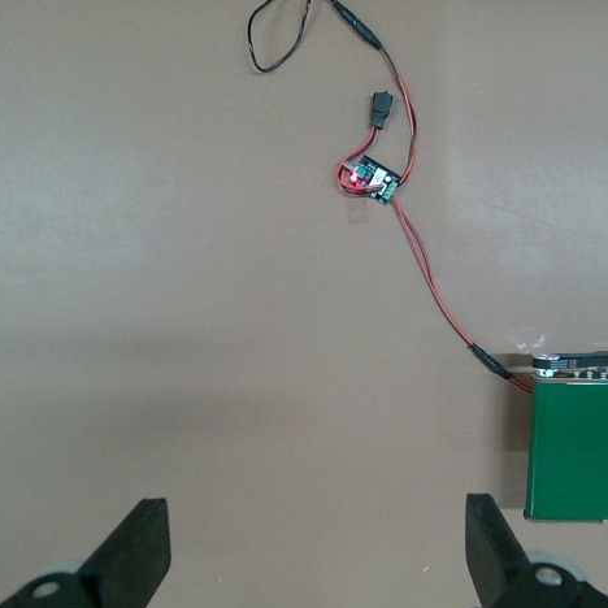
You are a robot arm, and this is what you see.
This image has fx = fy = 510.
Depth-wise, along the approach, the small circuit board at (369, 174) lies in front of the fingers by 41 cm.
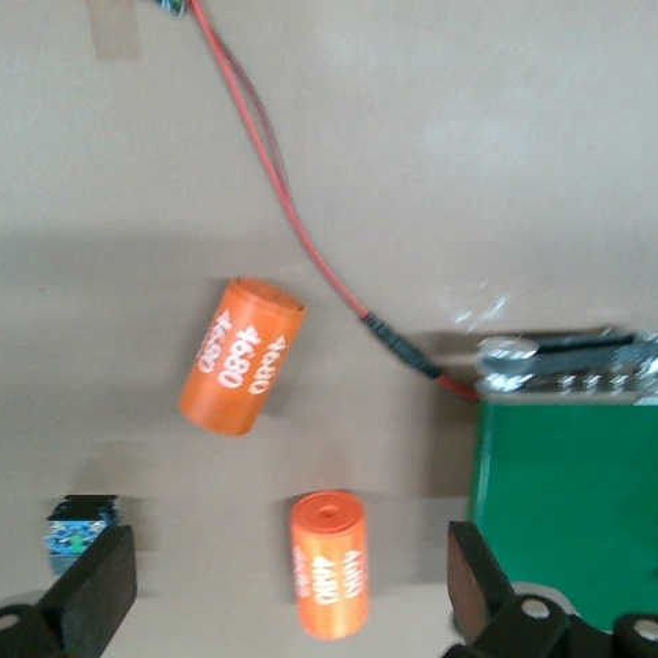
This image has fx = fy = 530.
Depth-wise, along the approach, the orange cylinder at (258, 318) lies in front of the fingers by 12 cm.
